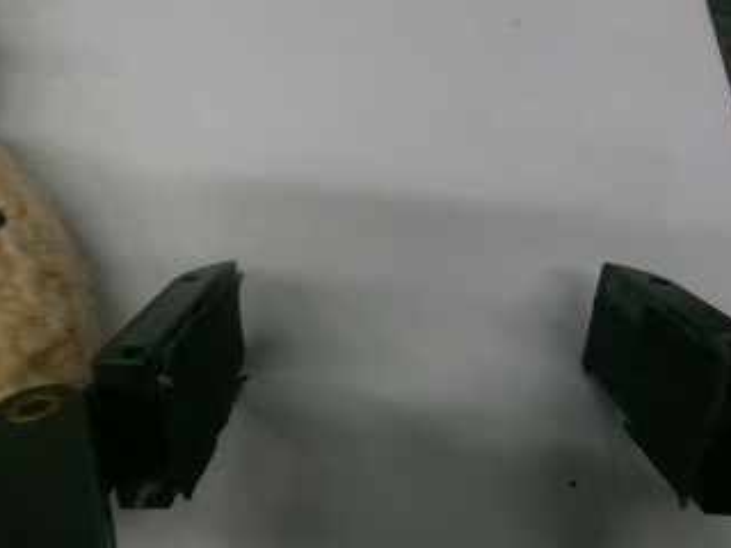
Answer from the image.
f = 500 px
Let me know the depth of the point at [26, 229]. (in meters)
0.098 m
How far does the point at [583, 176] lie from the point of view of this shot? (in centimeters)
13.6 cm
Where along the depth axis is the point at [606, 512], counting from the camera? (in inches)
4.0 in
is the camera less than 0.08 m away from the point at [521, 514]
no
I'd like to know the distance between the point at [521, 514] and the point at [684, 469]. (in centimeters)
3.9 cm
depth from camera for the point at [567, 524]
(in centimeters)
10.0 cm
